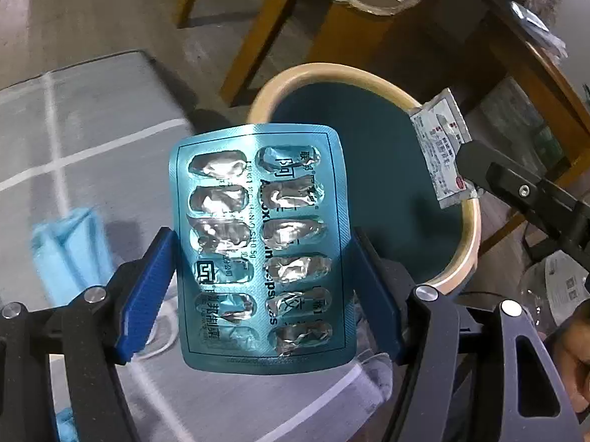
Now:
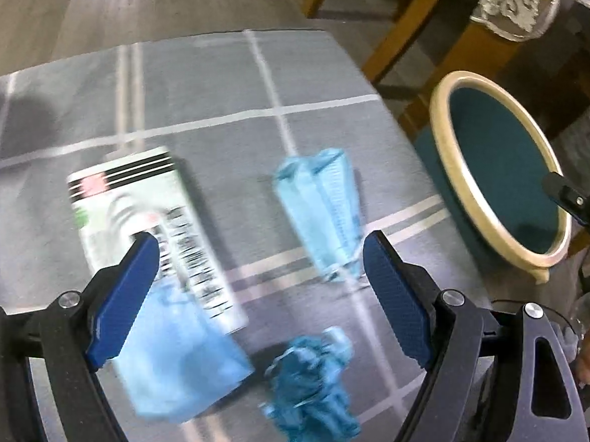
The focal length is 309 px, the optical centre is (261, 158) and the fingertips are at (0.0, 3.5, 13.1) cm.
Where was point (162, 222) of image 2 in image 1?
out of view
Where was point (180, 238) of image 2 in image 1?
out of view
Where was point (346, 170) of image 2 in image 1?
[95, 232]
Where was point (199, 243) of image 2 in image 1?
out of view
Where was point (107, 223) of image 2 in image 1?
out of view
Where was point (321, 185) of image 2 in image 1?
[69, 253]
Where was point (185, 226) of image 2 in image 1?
out of view
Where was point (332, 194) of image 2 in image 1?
[80, 262]
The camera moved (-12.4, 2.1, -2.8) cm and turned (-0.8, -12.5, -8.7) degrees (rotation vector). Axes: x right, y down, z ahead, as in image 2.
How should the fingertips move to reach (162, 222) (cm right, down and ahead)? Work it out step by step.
Match in image 1: out of view, so can't triangulate
Estimated depth ≈ 17.2 cm
Right of the camera ≈ -5.8 cm
Down from the camera ≈ 3.7 cm
Offset = (right, down, depth) − fingertips = (-5.8, 3.7, 17.2) − (0.0, 3.5, 13.1) = (-5.8, 0.2, 4.1) cm
Between the fingers? no
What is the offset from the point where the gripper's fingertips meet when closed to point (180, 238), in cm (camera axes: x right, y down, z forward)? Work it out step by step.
Match in image 1: out of view, so can't triangulate
Estimated depth ≈ 17.0 cm
Right of the camera ≈ -4.7 cm
Down from the camera ≈ 4.6 cm
Offset = (right, down, depth) − fingertips = (-4.7, 4.6, 17.0) − (0.0, 3.5, 13.1) = (-4.7, 1.1, 3.9) cm
Between the fingers? no
